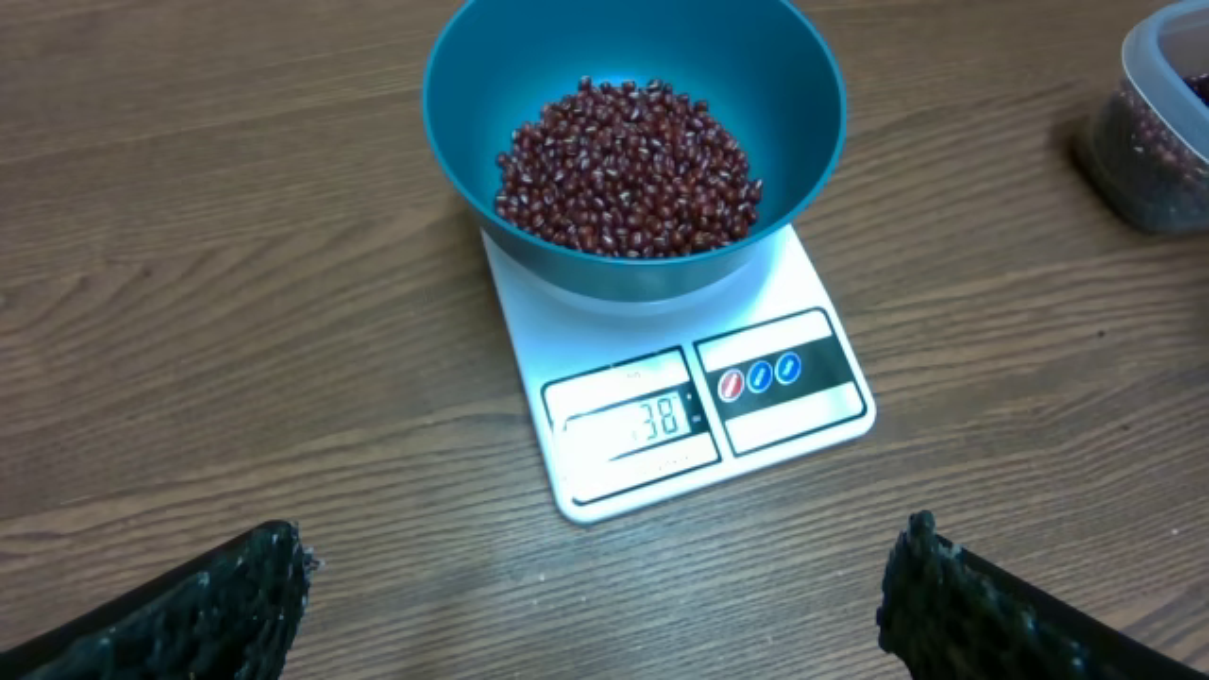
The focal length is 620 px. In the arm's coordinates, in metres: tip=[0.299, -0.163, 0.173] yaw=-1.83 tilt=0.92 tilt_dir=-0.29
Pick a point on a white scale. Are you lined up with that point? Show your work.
White scale: at (690, 388)
Where the gripper would land if lowered straight down: (584, 612)
Gap right in the image ≈ 0.046 m
Gap up in the image ≈ 0.093 m
Image right, in the arm's axes = (cos(yaw), sin(yaw)) = (cos(-1.83), sin(-1.83)) = (-0.256, -0.967)
Image up, in the arm's axes = (-sin(yaw), cos(yaw)) = (0.967, -0.256)
Move = gap right × image right + gap up × image up = 0.046 × (-0.256, -0.967) + 0.093 × (0.967, -0.256) = (0.078, -0.068) m
Goal = tip + move = (0.299, -0.163) + (0.078, -0.068) = (0.377, -0.231) m
Distance to move = √(0.078² + (-0.068)²) = 0.103 m
Lined up (within 0.02 m)? 0.103 ≥ 0.02, so no
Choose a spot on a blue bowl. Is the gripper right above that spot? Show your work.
Blue bowl: at (741, 53)
Where the gripper would land if lowered straight down: (584, 612)
Gap right in the image ≈ 0.067 m
Gap up in the image ≈ 0.241 m
Image right, in the arm's axes = (cos(yaw), sin(yaw)) = (cos(-1.83), sin(-1.83)) = (-0.256, -0.967)
Image up, in the arm's axes = (-sin(yaw), cos(yaw)) = (0.967, -0.256)
Move = gap right × image right + gap up × image up = 0.067 × (-0.256, -0.967) + 0.241 × (0.967, -0.256) = (0.216, -0.126) m
Goal = tip + move = (0.299, -0.163) + (0.216, -0.126) = (0.515, -0.289) m
Distance to move = √(0.216² + (-0.126)²) = 0.250 m
Lined up (within 0.02 m)? 0.250 ≥ 0.02, so no
